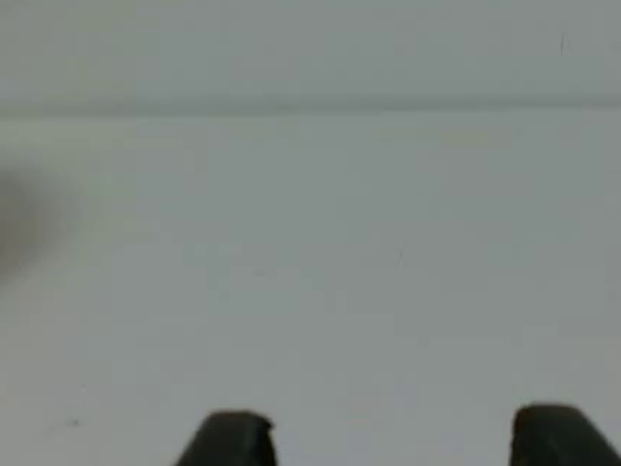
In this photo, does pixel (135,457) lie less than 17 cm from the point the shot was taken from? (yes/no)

No

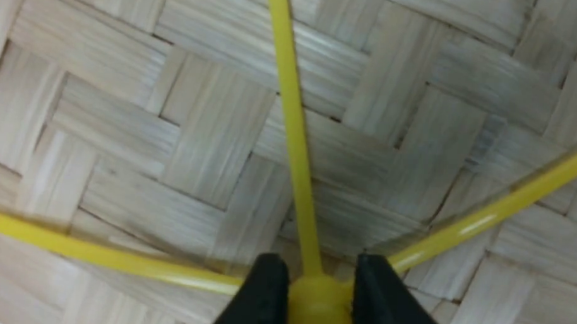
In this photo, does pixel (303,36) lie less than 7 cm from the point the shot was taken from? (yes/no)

No

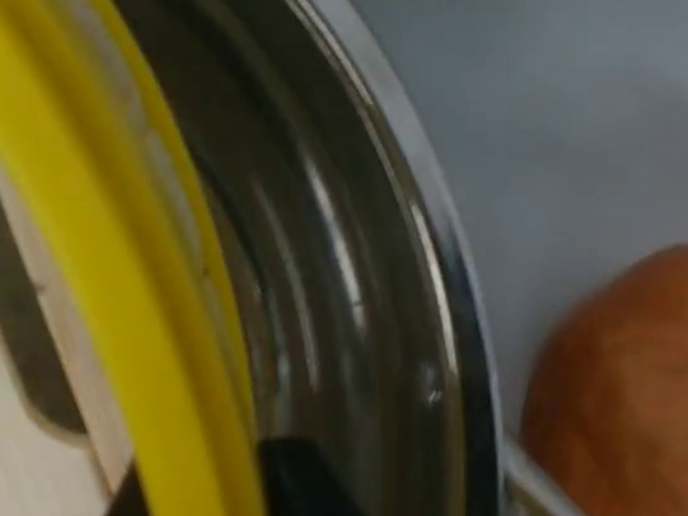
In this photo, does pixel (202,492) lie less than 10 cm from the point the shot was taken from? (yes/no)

Yes

